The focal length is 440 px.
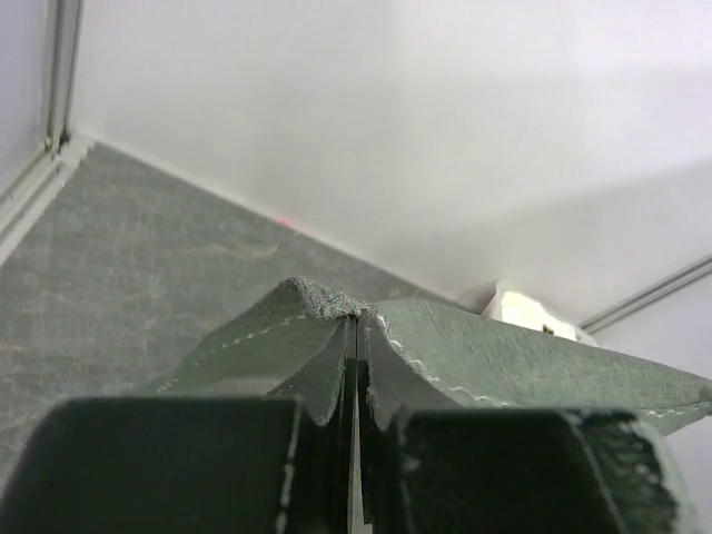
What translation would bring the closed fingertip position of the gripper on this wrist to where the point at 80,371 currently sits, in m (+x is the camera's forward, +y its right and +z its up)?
(0.375, -0.341, -0.106)

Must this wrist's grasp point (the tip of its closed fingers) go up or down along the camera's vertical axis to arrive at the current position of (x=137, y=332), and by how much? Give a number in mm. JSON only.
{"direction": "down", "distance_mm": 68}

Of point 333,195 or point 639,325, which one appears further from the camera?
point 639,325

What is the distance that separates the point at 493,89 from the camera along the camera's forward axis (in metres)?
0.659

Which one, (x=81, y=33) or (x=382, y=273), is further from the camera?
(x=382, y=273)

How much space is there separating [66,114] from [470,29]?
63.8cm

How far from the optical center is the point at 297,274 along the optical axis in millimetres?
803

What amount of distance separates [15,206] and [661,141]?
3.261 ft

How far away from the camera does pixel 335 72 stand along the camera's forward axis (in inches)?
25.42

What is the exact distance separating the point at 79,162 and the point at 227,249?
26.3 cm

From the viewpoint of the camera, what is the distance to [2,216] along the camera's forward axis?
58.3 cm

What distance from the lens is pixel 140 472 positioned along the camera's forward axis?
0.099 feet

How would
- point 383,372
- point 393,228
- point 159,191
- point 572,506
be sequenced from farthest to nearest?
point 393,228, point 159,191, point 383,372, point 572,506

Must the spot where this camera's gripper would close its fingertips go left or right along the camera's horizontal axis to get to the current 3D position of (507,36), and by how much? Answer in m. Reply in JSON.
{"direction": "right", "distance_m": 0.205}

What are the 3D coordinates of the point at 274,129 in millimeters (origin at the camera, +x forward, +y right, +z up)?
(719, -145, 230)

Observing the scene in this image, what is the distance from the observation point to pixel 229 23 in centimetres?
59.7

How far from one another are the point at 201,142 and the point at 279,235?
213 millimetres

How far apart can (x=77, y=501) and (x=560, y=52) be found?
73.5 centimetres

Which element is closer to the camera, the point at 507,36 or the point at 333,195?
the point at 507,36

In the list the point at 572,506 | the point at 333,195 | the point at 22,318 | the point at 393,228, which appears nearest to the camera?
the point at 572,506

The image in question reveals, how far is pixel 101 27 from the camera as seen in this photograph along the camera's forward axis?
0.603m

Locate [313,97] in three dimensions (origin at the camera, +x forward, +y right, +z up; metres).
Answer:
(0.675, -0.076, 0.266)

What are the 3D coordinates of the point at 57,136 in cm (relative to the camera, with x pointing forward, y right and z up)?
(70.5, -49.9, 21.7)

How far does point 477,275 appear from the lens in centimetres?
97.6

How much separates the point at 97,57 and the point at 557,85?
68.7 cm

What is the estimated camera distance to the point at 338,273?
0.866 meters

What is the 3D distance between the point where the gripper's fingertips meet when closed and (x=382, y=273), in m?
0.791
